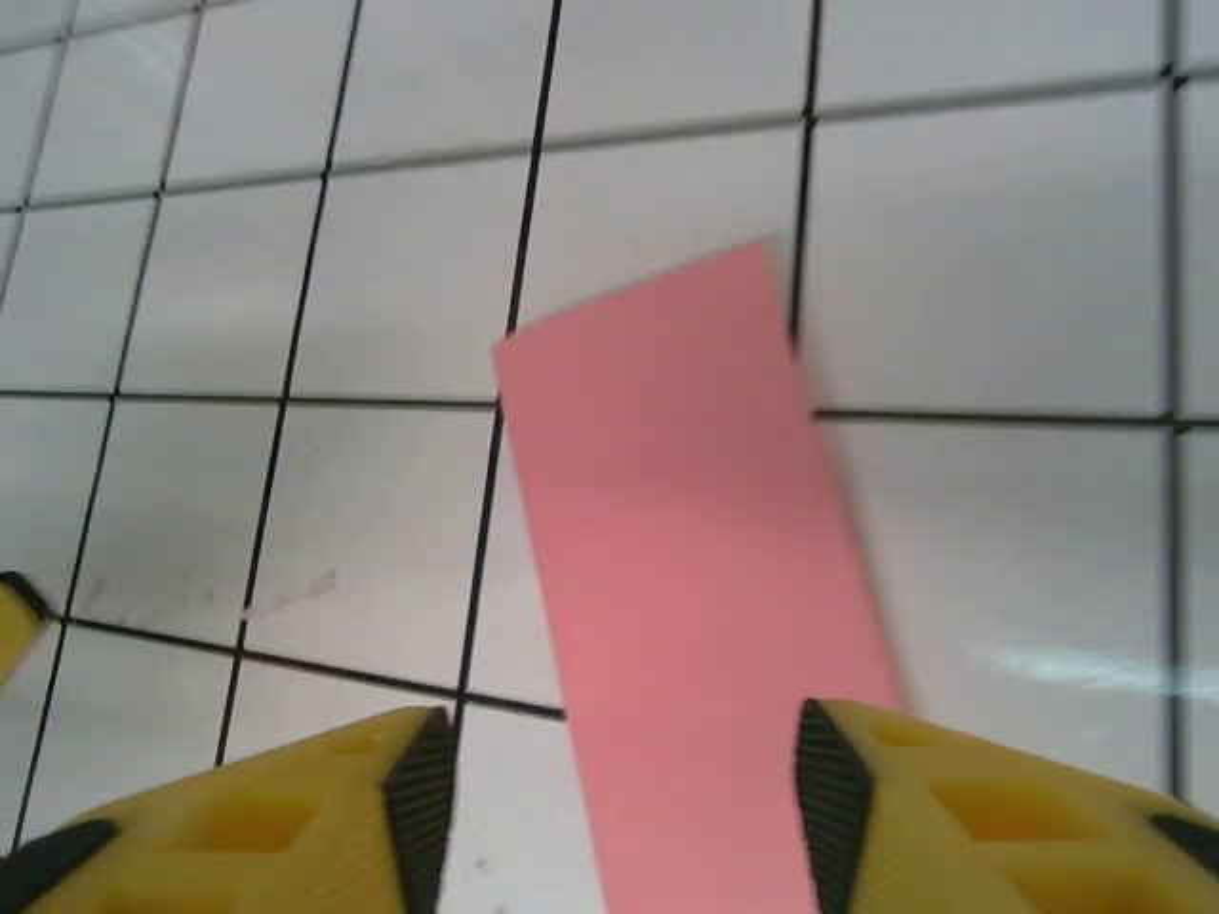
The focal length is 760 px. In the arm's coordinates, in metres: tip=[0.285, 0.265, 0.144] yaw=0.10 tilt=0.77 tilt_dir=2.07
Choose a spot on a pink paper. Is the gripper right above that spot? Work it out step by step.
Pink paper: pixel (709, 600)
Going straight down, the gripper lands at: (787, 683)
Gap right in the image ≈ -0.022 m
Gap up in the image ≈ 0.024 m
Image right, in the arm's axes = (cos(yaw), sin(yaw)) = (cos(0.10), sin(0.10)) = (0.995, 0.100)
Image up, in the arm's axes = (-sin(yaw), cos(yaw)) = (-0.100, 0.995)
Move = gap right × image right + gap up × image up = -0.022 × (0.995, 0.100) + 0.024 × (-0.100, 0.995) = (-0.024, 0.022) m
Goal = tip + move = (0.285, 0.265) + (-0.024, 0.022) = (0.261, 0.287) m
Length of the move = √((-0.024)² + 0.022²) = 0.033 m
Lined up (within 0.02 m)? 0.033 ≥ 0.02, so no
